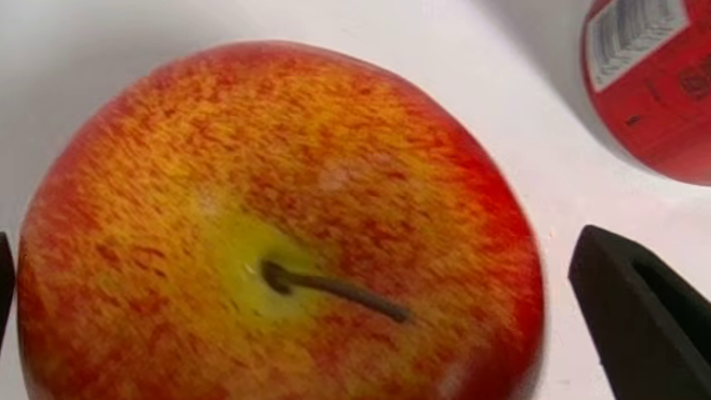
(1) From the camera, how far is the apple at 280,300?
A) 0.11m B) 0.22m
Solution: A)
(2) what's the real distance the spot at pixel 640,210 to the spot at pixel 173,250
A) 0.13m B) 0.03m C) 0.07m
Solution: A)
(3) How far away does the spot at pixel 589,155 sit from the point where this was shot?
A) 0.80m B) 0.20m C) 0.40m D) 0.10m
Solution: B)
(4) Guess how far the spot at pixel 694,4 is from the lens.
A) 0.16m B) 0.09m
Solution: A)
